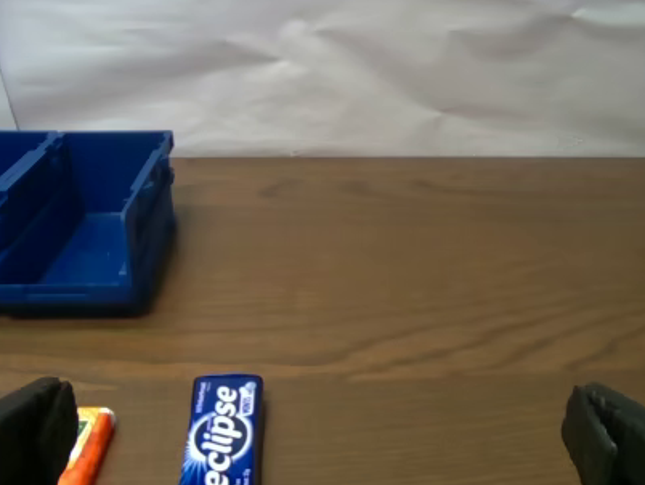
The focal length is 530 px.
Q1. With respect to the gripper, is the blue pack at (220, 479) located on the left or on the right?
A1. left

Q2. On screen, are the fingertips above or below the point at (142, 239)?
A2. below

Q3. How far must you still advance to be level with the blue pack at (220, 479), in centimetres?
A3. 8 cm

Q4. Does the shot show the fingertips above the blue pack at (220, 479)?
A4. yes

